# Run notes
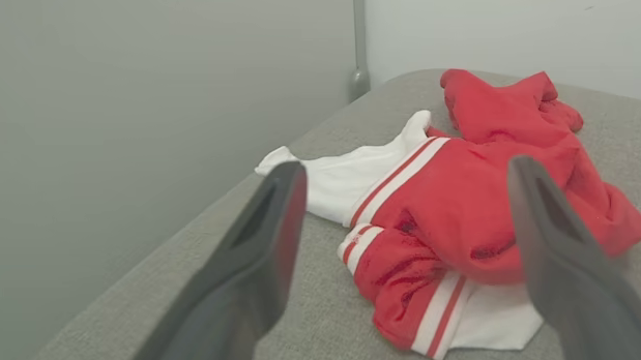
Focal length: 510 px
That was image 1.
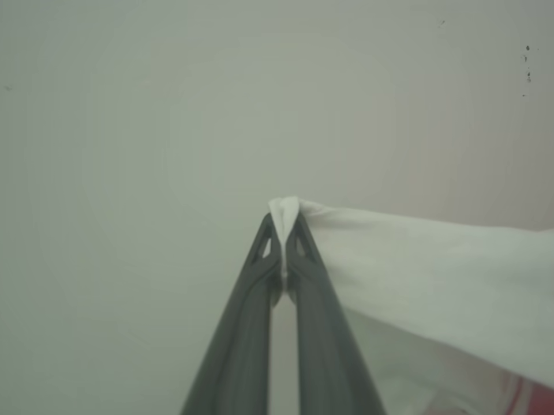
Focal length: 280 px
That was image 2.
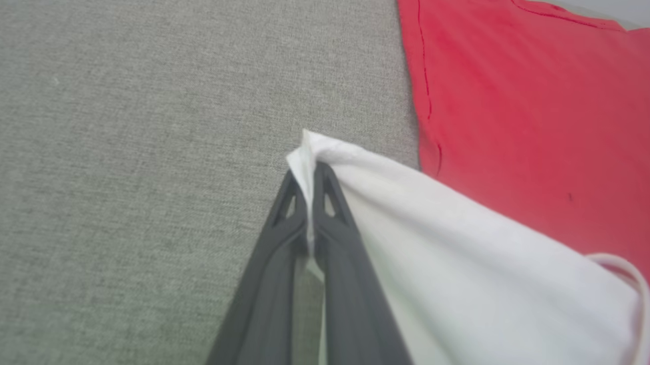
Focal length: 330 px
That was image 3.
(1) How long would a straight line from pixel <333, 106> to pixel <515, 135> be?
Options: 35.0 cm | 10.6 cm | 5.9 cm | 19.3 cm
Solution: 10.6 cm
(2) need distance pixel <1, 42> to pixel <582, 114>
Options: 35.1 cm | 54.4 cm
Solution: 35.1 cm
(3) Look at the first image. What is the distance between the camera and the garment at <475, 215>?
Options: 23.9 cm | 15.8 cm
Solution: 23.9 cm
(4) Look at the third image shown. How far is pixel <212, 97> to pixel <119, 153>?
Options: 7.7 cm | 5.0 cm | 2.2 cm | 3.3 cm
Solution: 5.0 cm
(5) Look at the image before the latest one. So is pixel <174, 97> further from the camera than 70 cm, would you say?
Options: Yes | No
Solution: No
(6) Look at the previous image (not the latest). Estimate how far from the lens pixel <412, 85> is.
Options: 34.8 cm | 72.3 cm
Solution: 34.8 cm
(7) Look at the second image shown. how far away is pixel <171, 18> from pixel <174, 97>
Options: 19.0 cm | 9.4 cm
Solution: 9.4 cm
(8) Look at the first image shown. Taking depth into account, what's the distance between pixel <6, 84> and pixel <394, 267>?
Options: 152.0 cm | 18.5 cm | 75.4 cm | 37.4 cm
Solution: 37.4 cm
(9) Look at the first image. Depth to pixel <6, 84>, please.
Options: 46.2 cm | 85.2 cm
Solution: 46.2 cm
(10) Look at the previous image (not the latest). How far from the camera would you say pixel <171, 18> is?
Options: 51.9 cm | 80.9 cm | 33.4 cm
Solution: 33.4 cm
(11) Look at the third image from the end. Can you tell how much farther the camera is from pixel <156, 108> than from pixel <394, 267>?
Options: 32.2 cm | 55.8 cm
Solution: 32.2 cm
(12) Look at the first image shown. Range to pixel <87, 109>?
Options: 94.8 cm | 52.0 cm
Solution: 52.0 cm
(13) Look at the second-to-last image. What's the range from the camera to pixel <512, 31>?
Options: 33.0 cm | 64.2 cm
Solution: 33.0 cm
